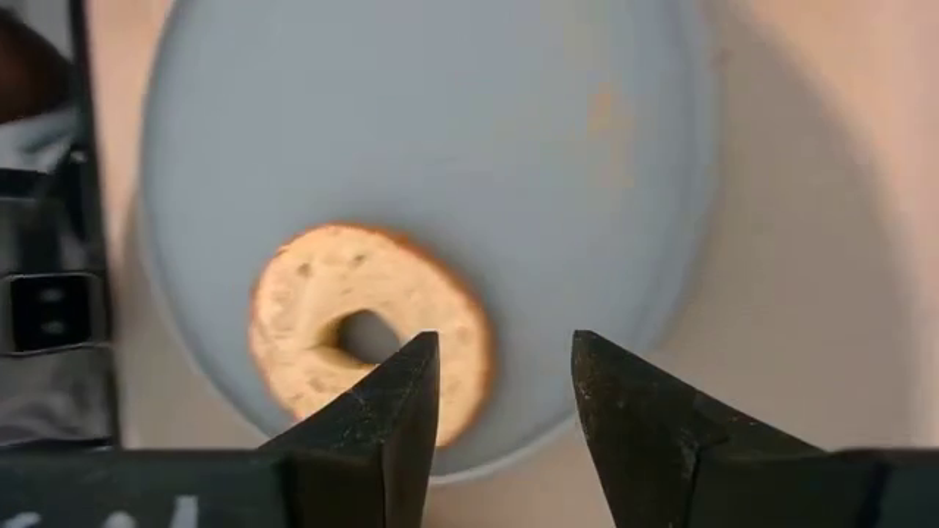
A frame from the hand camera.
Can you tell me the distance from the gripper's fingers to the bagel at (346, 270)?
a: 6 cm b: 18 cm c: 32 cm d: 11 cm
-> d
